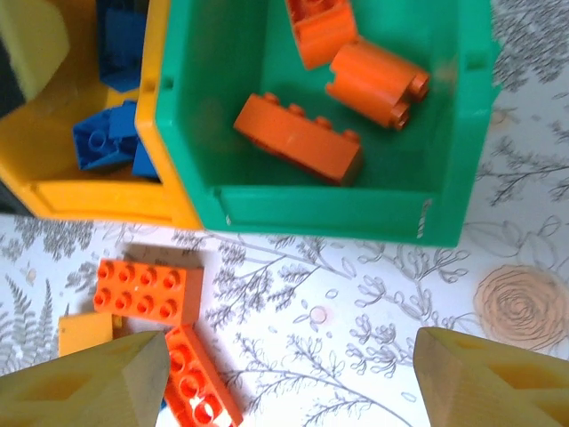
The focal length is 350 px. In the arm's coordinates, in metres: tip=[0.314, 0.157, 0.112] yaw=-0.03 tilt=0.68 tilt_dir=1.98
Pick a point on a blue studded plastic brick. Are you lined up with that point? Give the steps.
Blue studded plastic brick: at (121, 26)
Where the gripper would land if lowered vertically: (348, 309)
Offset right in the image ≈ -0.135 m
Offset up in the image ≈ 0.181 m
Image right, in the arm's axes = (cos(yaw), sin(yaw)) = (cos(-0.03), sin(-0.03)) = (1.000, -0.030)
Image up, in the arm's axes = (-sin(yaw), cos(yaw)) = (0.030, 1.000)
Move = offset right · image right + offset up · image up = -0.135 · (1.000, -0.030) + 0.181 · (0.030, 1.000) = (-0.130, 0.185) m
Target = tip + move = (0.314, 0.157) + (-0.130, 0.185) = (0.184, 0.342) m
Length of the move = √((-0.130)² + 0.185²) = 0.226 m
Lined up (within 0.02 m)? 0.226 ≥ 0.02, so no
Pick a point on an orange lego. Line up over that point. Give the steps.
Orange lego: at (308, 142)
Where the gripper would land if lowered vertically: (348, 309)
Offset right in the image ≈ -0.009 m
Offset up in the image ≈ 0.081 m
Image right, in the arm's axes = (cos(yaw), sin(yaw)) = (cos(-0.03), sin(-0.03)) = (1.000, -0.030)
Image up, in the arm's axes = (-sin(yaw), cos(yaw)) = (0.030, 1.000)
Move = offset right · image right + offset up · image up = -0.009 · (1.000, -0.030) + 0.081 · (0.030, 1.000) = (-0.007, 0.081) m
Target = tip + move = (0.314, 0.157) + (-0.007, 0.081) = (0.307, 0.238) m
Length of the move = √((-0.007)² + 0.081²) = 0.081 m
Lined up already (within 0.02 m)? 0.081 ≥ 0.02, so no
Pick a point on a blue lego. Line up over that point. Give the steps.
Blue lego: at (98, 150)
Where the gripper would land if lowered vertically: (348, 309)
Offset right in the image ≈ -0.149 m
Offset up in the image ≈ 0.098 m
Image right, in the arm's axes = (cos(yaw), sin(yaw)) = (cos(-0.03), sin(-0.03)) = (1.000, -0.030)
Image up, in the arm's axes = (-sin(yaw), cos(yaw)) = (0.030, 1.000)
Move = offset right · image right + offset up · image up = -0.149 · (1.000, -0.030) + 0.098 · (0.030, 1.000) = (-0.146, 0.102) m
Target = tip + move = (0.314, 0.157) + (-0.146, 0.102) = (0.168, 0.259) m
Length of the move = √((-0.146)² + 0.102²) = 0.178 m
Lined up already (within 0.02 m)? 0.178 ≥ 0.02, so no
